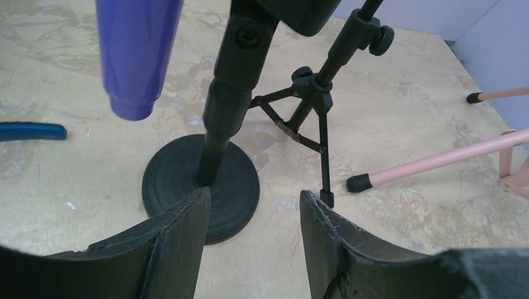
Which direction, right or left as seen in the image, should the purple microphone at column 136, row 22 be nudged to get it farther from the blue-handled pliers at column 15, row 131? right
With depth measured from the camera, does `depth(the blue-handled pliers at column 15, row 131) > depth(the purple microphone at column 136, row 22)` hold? yes
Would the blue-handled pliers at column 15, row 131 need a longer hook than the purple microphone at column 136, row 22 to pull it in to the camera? yes
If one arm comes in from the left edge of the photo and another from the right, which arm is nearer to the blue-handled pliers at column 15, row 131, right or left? left
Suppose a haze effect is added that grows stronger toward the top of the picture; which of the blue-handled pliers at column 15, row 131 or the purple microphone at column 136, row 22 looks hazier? the purple microphone
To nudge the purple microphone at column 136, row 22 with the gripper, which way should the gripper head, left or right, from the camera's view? left
